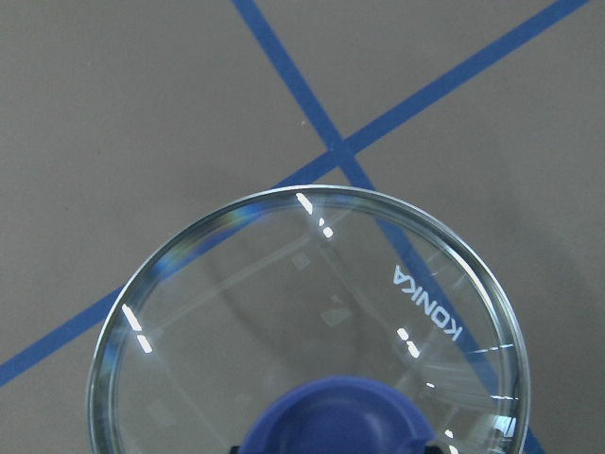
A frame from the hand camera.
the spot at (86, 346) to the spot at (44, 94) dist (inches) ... 5.5
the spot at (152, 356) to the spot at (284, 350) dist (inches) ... 2.7
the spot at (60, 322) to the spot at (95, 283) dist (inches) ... 1.2
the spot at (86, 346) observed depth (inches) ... 9.7
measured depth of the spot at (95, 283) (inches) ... 9.6
